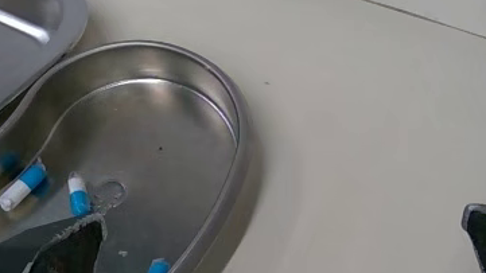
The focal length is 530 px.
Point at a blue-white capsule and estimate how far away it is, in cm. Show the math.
Pixel: (34, 175)
Edge pixels: (2, 208), (44, 166)
Size in pixels = √((44 - 2)² + (208 - 166)²) = 59 px
Actual size ≈ 2.5 cm
Depth = focal length · actual size / size in pixels = 530 · 2.5 / 59 = 22.5 cm
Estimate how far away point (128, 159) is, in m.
0.239
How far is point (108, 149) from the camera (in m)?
0.243
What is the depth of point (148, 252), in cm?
21.1
